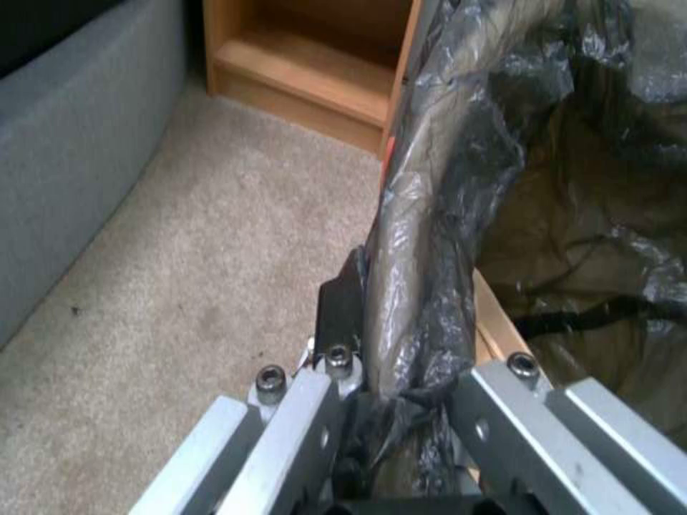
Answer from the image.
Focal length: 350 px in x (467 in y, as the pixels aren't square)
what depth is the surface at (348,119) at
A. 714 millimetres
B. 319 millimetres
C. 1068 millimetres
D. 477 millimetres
A. 714 millimetres
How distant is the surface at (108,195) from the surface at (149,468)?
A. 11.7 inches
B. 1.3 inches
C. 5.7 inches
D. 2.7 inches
A. 11.7 inches
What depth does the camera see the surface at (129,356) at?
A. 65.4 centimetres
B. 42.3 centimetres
B. 42.3 centimetres
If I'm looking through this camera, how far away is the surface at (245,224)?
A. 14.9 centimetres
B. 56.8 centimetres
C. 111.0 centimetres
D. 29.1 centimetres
B. 56.8 centimetres
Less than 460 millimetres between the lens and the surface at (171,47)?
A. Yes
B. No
B. No
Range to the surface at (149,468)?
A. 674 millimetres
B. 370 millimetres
B. 370 millimetres
